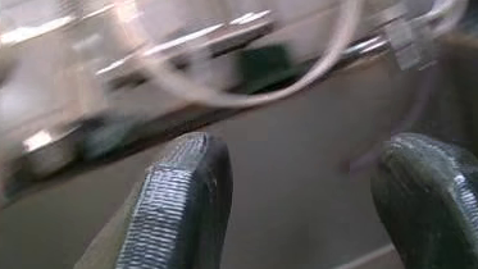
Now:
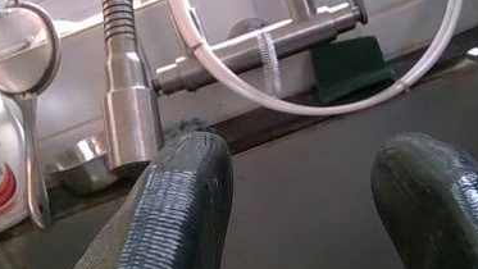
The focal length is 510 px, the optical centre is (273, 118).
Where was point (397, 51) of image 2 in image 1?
[305, 54]
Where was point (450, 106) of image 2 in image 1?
[346, 97]
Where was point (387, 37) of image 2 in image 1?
[297, 43]
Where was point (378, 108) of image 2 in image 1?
[289, 99]
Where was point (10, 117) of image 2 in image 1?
out of view
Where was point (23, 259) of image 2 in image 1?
out of view
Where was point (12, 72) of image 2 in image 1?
out of view
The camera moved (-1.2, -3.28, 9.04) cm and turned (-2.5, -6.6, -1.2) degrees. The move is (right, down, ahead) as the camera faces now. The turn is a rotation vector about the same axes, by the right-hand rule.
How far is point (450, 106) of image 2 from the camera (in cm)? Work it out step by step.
Same point in image 1: (346, 97)
Lens distortion: small
Corrected for the turn = (346, 97) rotated by (2.5, 6.6, 1.2) degrees = (408, 76)
Disparity in x = 408 - 450 = -42 px
Pixels from centre = 408 - 273 = 135 px
Depth = (focal length × move right - pixels from centre × move ahead) / disparity = (510 × (-1.2) - 135 × 9.04) / (-42) = (-612 - 1220.4) / (-42) = -1832.4 / (-42) = 43.6 cm
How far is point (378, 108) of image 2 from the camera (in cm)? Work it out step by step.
Same point in image 1: (289, 99)
Lens distortion: small
Corrected for the turn = (289, 99) rotated by (2.5, 6.6, 1.2) degrees = (349, 77)
Disparity in y = 77 - 108 = -31 px
Pixels from centre = 77 - 118 = -41 px
Depth = (focal length × move down - pixels from centre × move ahead) / disparity = (510 × (-3.28) - (-41) × 9.04) / (-31) = (-1672.8 - (-370.64)) / (-31) = -1302.16 / (-31) = 42.0 cm
